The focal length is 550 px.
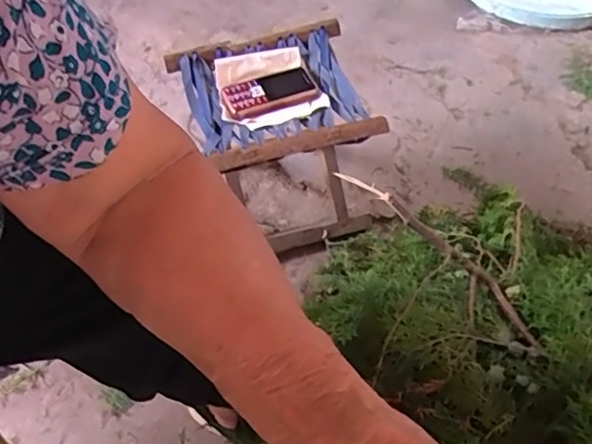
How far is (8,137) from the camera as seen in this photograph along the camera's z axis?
0.805 feet

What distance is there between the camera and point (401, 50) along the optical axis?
1112 mm

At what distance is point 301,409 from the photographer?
0.239 meters

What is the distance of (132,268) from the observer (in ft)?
0.919

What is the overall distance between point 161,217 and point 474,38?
1035 mm

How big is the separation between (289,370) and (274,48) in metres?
0.607

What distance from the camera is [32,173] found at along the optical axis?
271 millimetres

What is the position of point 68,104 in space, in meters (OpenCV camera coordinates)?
(-0.103, -0.053, 0.252)

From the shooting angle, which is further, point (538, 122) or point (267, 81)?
point (538, 122)

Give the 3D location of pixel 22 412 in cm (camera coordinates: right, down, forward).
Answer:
(-35.0, 24.5, 71.0)

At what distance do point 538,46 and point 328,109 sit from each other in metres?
0.642

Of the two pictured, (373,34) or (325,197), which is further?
(373,34)

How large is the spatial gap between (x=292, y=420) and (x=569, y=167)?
86.0cm

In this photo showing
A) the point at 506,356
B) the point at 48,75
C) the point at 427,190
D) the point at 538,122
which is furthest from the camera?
the point at 538,122

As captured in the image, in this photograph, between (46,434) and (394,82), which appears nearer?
(46,434)

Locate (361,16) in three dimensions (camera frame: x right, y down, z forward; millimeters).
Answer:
(141, -441, 1187)

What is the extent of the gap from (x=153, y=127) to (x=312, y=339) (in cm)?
14.3

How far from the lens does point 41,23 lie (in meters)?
0.230

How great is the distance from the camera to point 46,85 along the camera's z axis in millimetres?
238

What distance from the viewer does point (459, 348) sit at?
0.511 m

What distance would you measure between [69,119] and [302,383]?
0.525 ft

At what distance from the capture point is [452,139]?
3.240 feet

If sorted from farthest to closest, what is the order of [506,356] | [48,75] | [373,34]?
[373,34] > [506,356] > [48,75]
